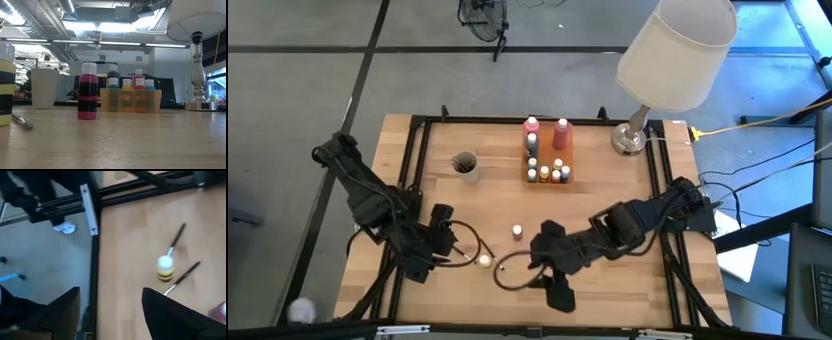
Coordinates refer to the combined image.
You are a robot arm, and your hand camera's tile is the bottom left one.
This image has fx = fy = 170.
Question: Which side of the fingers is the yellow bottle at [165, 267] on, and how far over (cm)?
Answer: right: 12.5 cm

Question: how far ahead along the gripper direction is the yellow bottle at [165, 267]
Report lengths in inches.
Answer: approximately 8.8 in

